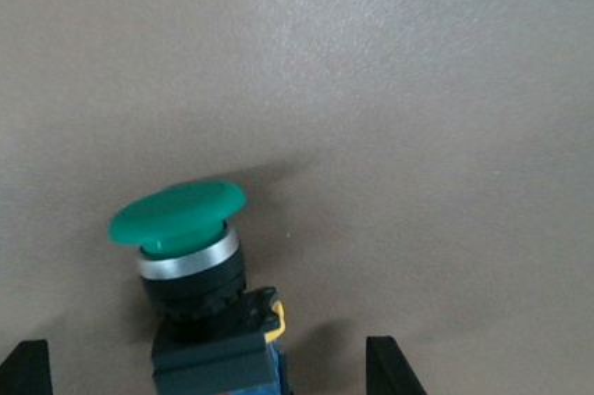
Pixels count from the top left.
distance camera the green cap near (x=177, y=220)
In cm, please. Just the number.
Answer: 14.5
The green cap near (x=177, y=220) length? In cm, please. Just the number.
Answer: 3.6
